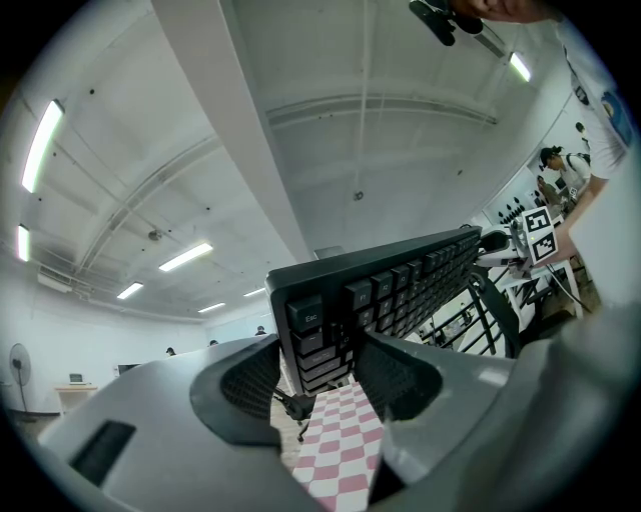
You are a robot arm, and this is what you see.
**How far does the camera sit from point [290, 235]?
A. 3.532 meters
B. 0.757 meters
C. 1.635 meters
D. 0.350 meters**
C. 1.635 meters

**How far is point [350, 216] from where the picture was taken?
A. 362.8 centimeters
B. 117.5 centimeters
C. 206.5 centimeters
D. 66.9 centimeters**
A. 362.8 centimeters

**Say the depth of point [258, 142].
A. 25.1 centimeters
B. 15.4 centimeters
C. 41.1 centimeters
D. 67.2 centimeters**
D. 67.2 centimeters

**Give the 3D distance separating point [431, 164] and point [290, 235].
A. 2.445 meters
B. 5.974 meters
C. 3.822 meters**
C. 3.822 meters

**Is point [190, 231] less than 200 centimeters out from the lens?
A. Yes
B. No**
B. No

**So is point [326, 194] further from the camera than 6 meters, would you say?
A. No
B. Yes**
A. No

